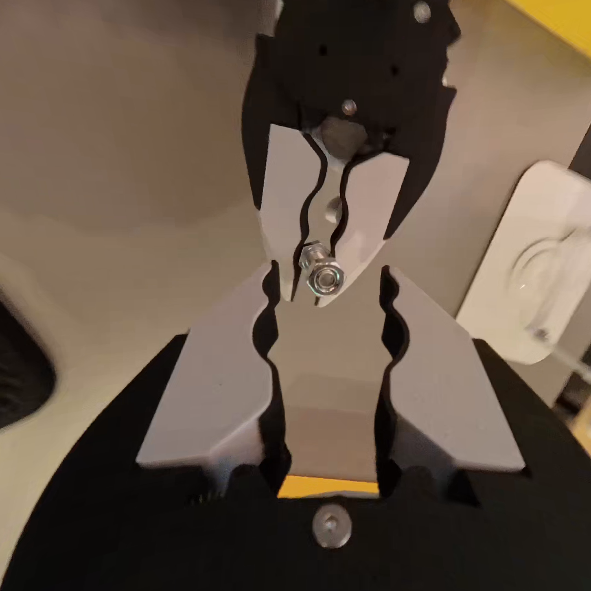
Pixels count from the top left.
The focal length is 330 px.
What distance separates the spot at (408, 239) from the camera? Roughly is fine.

I'd estimate 34 cm.

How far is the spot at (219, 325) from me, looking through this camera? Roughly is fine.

Estimated at 10 cm.

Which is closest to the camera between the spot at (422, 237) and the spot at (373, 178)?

Should be the spot at (373, 178).

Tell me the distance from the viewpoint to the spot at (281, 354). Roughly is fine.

Close to 36 cm.

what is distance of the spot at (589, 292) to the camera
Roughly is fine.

40 cm or so.

